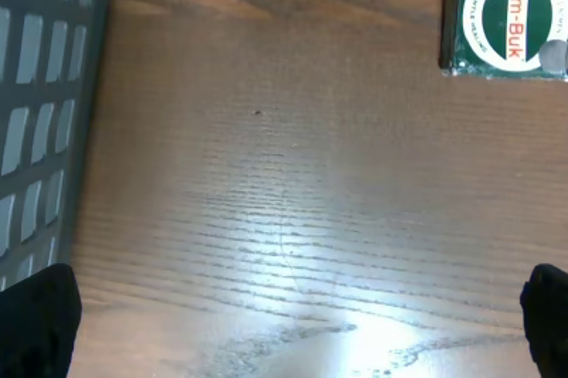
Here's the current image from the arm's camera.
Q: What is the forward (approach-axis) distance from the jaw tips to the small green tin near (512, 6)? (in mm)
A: Roughly 167 millimeters ahead of the tips.
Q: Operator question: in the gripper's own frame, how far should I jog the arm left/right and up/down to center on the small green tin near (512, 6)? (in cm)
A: Aligning the claw with the small green tin near (512, 6) in the gripper's own frame takes 11.0 centimeters to the right and 2.6 centimeters up.
